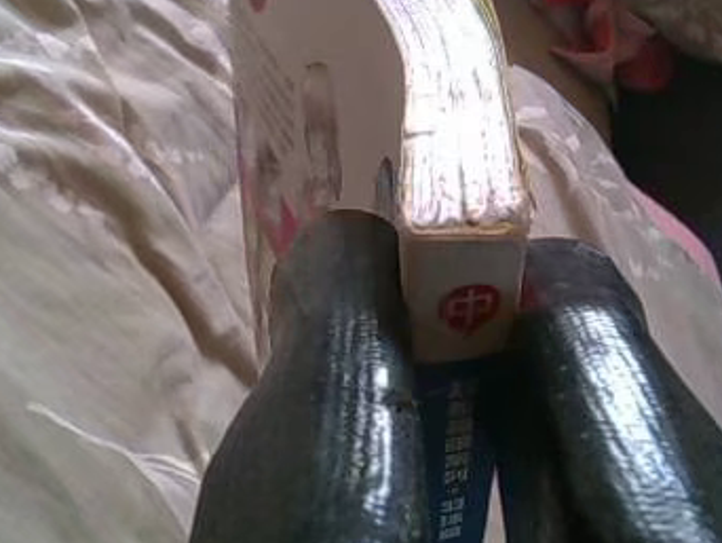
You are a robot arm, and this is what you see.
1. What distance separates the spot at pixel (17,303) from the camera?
356 mm
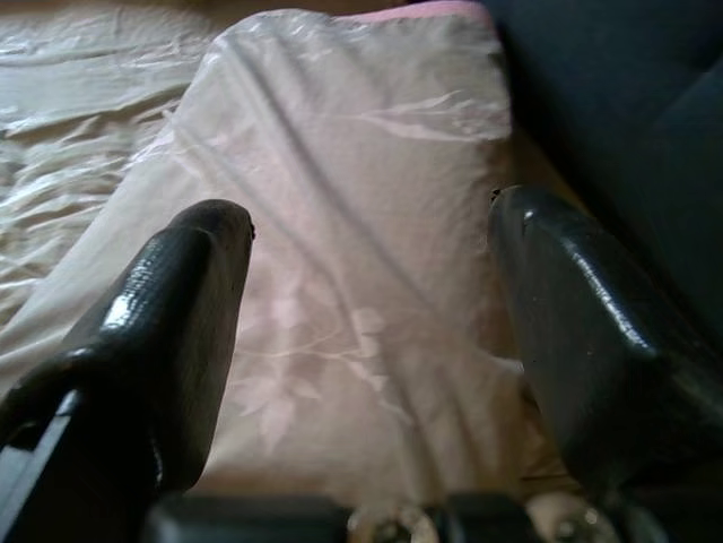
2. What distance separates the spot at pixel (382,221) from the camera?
330 mm
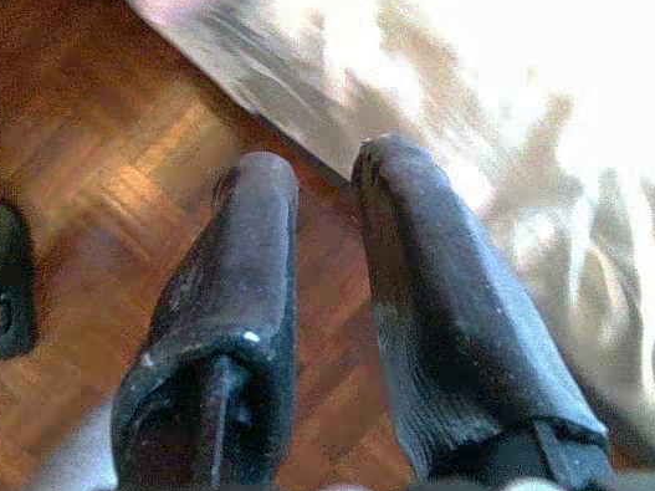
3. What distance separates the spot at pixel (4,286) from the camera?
609 mm
